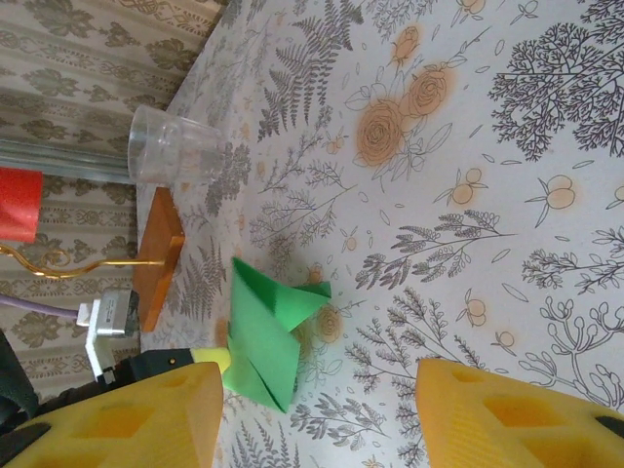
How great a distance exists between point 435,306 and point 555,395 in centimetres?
14.7

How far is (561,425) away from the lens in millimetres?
61

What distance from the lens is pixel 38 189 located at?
0.417m

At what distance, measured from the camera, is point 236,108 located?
427 millimetres

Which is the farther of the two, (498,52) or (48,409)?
(48,409)

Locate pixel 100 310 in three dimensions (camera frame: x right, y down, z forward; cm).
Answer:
(-18.5, 6.6, 32.6)

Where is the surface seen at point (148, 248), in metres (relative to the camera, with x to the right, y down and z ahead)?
(-0.270, 0.023, 0.616)

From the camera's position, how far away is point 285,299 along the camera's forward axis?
0.281 m

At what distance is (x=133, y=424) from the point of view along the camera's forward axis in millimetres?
71

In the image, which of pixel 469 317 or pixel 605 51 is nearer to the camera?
pixel 605 51

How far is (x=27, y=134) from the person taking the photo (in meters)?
0.686

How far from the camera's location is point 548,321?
6.64 inches

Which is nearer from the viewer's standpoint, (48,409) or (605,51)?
(605,51)

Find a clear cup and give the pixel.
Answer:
(173, 146)

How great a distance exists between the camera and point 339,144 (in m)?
0.286

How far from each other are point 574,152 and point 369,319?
0.494ft

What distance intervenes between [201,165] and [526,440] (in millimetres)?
422

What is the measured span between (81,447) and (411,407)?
20.3cm
